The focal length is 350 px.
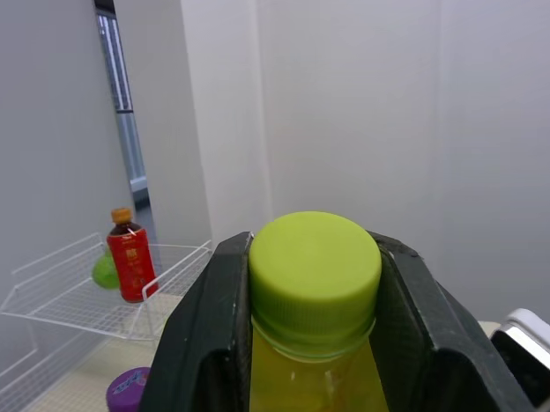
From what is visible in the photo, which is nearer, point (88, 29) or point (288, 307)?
point (288, 307)

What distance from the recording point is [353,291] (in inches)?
2.78

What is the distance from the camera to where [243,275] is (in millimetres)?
74

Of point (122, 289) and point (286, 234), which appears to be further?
point (122, 289)

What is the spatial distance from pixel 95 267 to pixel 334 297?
0.629 metres

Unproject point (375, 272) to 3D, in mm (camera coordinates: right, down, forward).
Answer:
(22, 14, 75)

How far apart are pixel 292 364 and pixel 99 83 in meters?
0.922

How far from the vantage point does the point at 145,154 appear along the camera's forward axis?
91.5 cm

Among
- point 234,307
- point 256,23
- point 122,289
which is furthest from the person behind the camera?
point 256,23

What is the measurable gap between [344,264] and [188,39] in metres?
0.848

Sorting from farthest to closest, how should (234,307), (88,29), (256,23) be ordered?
1. (256,23)
2. (88,29)
3. (234,307)

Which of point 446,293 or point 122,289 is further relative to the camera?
point 122,289

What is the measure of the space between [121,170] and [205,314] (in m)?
0.923

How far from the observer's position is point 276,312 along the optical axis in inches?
2.95

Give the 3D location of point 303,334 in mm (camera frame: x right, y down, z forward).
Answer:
(6, 28, 74)

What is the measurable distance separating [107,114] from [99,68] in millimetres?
107

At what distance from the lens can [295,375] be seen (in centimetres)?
8.5

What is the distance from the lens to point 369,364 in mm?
87

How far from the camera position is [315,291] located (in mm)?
71

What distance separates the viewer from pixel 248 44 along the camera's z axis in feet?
3.374

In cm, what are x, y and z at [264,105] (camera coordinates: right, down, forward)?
(-3.2, -32.4, 111.7)

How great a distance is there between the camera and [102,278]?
58.8cm

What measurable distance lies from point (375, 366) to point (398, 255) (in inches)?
1.19
